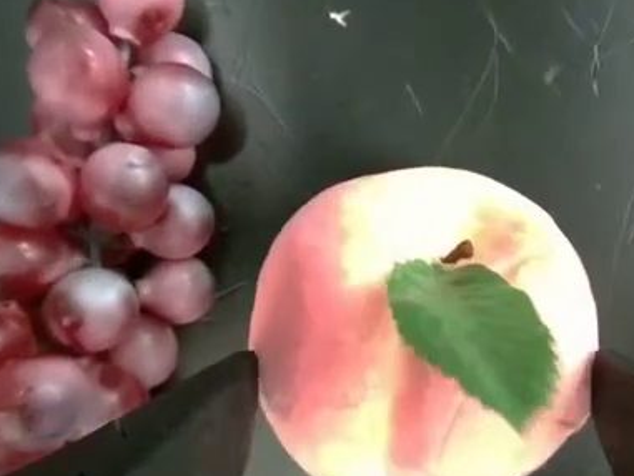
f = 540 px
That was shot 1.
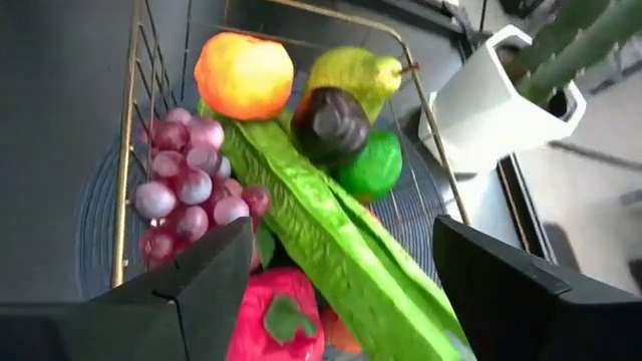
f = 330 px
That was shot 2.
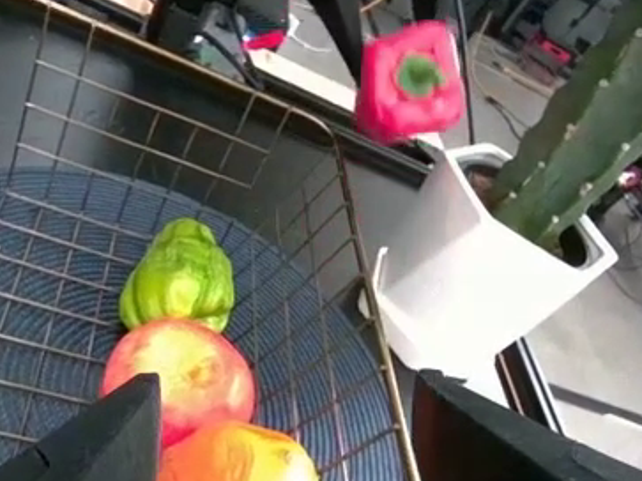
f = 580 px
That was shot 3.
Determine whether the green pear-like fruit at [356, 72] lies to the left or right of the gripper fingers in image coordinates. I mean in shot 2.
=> Right.
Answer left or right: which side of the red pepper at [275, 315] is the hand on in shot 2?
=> Right.
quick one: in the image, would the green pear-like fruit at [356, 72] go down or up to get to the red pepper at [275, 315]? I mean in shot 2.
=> Down.
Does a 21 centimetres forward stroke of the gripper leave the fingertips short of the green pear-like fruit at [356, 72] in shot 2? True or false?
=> False.
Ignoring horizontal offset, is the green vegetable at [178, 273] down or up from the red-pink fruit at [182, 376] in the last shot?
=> Up.
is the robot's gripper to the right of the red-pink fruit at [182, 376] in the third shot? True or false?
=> True.
